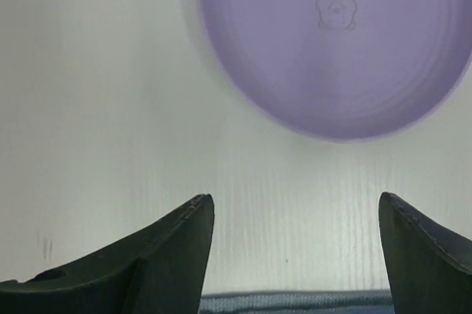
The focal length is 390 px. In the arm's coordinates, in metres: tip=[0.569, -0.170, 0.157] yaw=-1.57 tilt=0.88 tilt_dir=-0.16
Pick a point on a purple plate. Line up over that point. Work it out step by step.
Purple plate: pixel (343, 20)
Where the gripper would land: (262, 180)
Offset right in the picture ≈ 0.058 m
Offset up in the picture ≈ 0.115 m
Picture right, in the arm's axes = (cos(yaw), sin(yaw)) = (cos(-1.57), sin(-1.57)) = (0.001, -1.000)
Picture up, in the arm's axes = (-sin(yaw), cos(yaw)) = (1.000, 0.001)
Move = offset right × picture right + offset up × picture up = 0.058 × (0.001, -1.000) + 0.115 × (1.000, 0.001) = (0.115, -0.058) m
Goal = tip + move = (0.569, -0.170) + (0.115, -0.058) = (0.684, -0.228) m
Distance to move = √(0.115² + (-0.058)²) = 0.129 m
Lined up before moving (within 0.02 m)? 0.129 ≥ 0.02, so no
